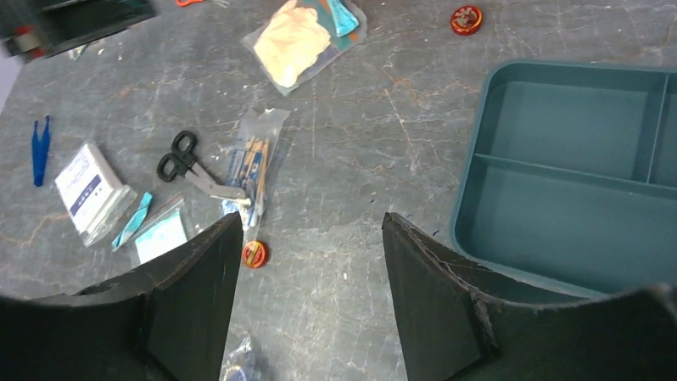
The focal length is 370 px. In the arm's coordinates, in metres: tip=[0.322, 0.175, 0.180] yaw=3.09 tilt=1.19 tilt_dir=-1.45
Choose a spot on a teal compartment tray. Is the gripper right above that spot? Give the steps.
Teal compartment tray: at (565, 219)
Where the gripper would land: (392, 250)
Gap right in the picture ≈ 0.125 m
Gap up in the picture ≈ 0.017 m
Picture right, in the arm's axes = (cos(yaw), sin(yaw)) = (cos(3.09), sin(3.09)) = (-0.999, 0.052)
Picture up, in the arm's axes = (-sin(yaw), cos(yaw)) = (-0.052, -0.999)
Move = gap right × picture right + gap up × picture up = 0.125 × (-0.999, 0.052) + 0.017 × (-0.052, -0.999) = (-0.126, -0.010) m
Goal = tip + move = (0.322, 0.175) + (-0.126, -0.010) = (0.196, 0.165) m
Length of the move = √((-0.126)² + (-0.010)²) = 0.126 m
Lined up (within 0.02 m)? 0.126 ≥ 0.02, so no
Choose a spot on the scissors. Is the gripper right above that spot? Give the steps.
Scissors: at (181, 159)
Where the gripper would land: (392, 250)
Gap right in the picture ≈ -0.226 m
Gap up in the picture ≈ 0.103 m
Picture right, in the arm's axes = (cos(yaw), sin(yaw)) = (cos(3.09), sin(3.09)) = (-0.999, 0.052)
Picture up, in the arm's axes = (-sin(yaw), cos(yaw)) = (-0.052, -0.999)
Move = gap right × picture right + gap up × picture up = -0.226 × (-0.999, 0.052) + 0.103 × (-0.052, -0.999) = (0.220, -0.115) m
Goal = tip + move = (0.322, 0.175) + (0.220, -0.115) = (0.542, 0.060) m
Length of the move = √(0.220² + (-0.115)²) = 0.248 m
Lined up (within 0.02 m)? 0.248 ≥ 0.02, so no
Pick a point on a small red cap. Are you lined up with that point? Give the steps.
Small red cap: at (466, 22)
Where the gripper would land: (392, 250)
Gap right in the picture ≈ 0.076 m
Gap up in the picture ≈ 0.190 m
Picture right, in the arm's axes = (cos(yaw), sin(yaw)) = (cos(3.09), sin(3.09)) = (-0.999, 0.052)
Picture up, in the arm's axes = (-sin(yaw), cos(yaw)) = (-0.052, -0.999)
Move = gap right × picture right + gap up × picture up = 0.076 × (-0.999, 0.052) + 0.190 × (-0.052, -0.999) = (-0.086, -0.186) m
Goal = tip + move = (0.322, 0.175) + (-0.086, -0.186) = (0.236, -0.011) m
Length of the move = √((-0.086)² + (-0.186)²) = 0.205 m
Lined up (within 0.02 m)? 0.205 ≥ 0.02, so no
